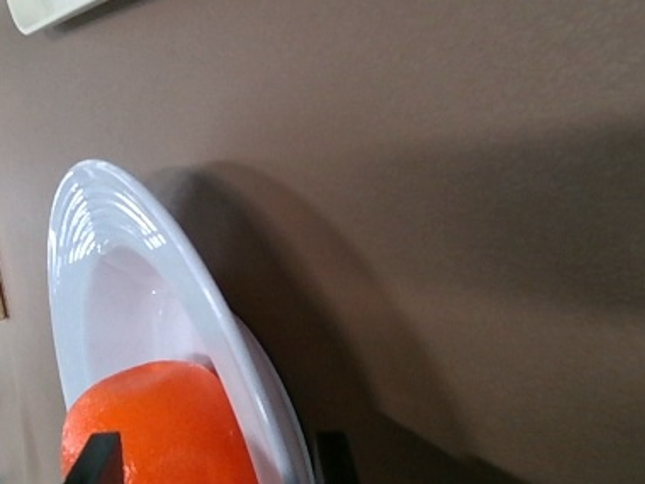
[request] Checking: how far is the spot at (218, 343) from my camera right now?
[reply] 15.7 cm
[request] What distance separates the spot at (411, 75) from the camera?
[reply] 13.6 cm
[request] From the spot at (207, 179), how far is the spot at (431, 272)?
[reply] 10.2 cm
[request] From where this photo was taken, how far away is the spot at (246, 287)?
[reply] 21.2 cm
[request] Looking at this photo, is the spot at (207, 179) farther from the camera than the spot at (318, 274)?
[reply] yep
